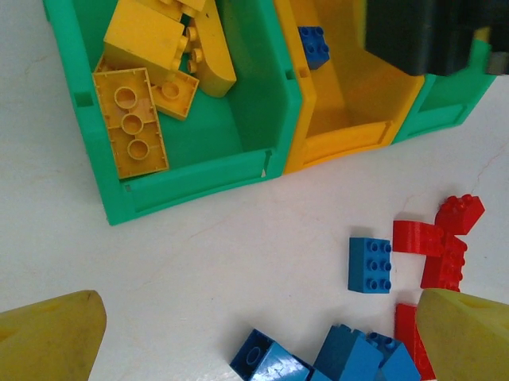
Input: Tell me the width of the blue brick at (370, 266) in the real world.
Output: Approx. 3.7 cm
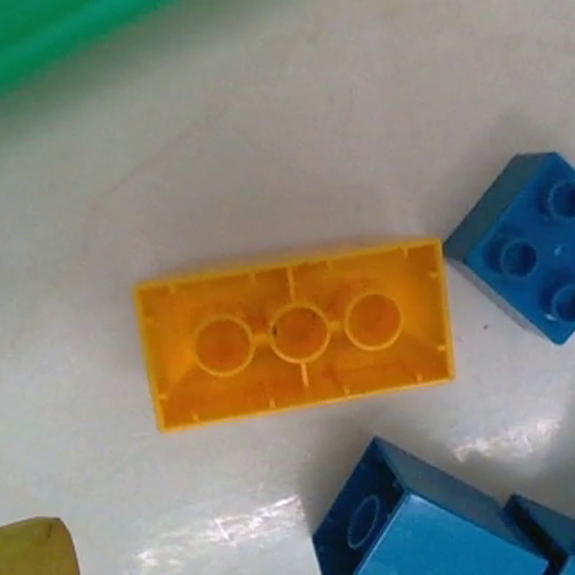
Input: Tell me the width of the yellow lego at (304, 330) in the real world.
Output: Approx. 3.1 cm
